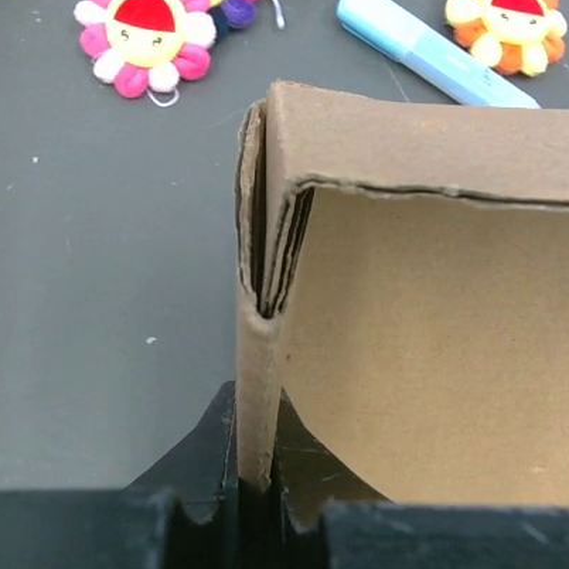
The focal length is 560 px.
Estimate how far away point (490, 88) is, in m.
0.279
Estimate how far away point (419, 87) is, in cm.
29.2
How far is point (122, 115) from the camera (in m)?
0.274
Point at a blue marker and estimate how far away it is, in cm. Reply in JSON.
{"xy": [371, 16], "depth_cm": 28.3}
